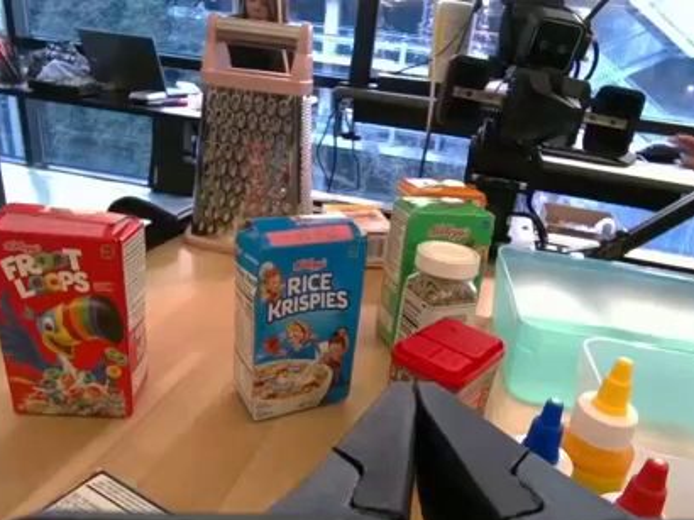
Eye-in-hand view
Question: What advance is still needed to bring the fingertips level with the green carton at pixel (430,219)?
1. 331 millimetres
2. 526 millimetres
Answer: 1.

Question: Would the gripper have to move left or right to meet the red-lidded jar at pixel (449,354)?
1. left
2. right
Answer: 2.

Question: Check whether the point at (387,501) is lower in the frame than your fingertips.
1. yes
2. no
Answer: 1.

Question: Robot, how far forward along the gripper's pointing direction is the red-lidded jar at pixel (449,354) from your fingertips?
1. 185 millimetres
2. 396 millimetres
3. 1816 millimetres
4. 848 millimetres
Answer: 1.

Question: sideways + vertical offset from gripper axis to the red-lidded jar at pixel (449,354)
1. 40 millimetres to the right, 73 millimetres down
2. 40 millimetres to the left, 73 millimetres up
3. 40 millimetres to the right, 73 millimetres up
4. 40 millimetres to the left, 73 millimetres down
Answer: 1.

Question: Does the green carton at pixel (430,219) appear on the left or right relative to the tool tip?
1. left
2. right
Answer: 2.

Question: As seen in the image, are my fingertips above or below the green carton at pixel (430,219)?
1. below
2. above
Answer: 1.

